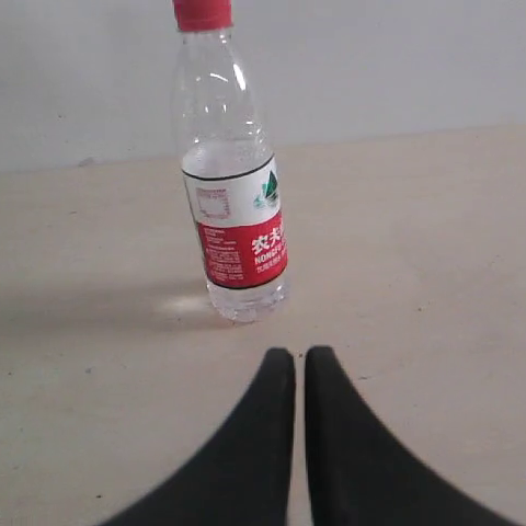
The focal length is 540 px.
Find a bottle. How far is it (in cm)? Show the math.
Location: (226, 156)
Edge pixels: (182, 167), (271, 148)
Apparent size = √((271 - 182)² + (167 - 148)²) = 91 px
Real size ≈ 6.0 cm
Distance from the camera = focal length · real size / apparent size = 540 · 6.0 / 91 = 35.6 cm
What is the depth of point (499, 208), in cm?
53.9
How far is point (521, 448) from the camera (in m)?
0.313
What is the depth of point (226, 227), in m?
0.364
